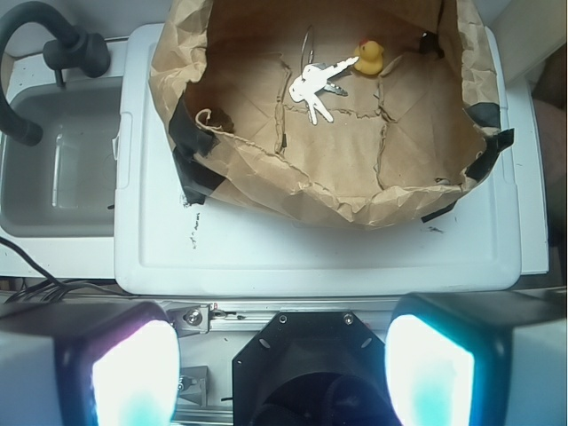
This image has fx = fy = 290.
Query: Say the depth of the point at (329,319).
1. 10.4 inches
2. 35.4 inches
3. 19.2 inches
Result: 1
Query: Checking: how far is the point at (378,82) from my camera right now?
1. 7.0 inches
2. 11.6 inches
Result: 2
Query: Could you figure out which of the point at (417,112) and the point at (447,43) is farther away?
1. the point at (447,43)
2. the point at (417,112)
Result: 2
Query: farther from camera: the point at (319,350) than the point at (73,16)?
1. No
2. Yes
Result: 1
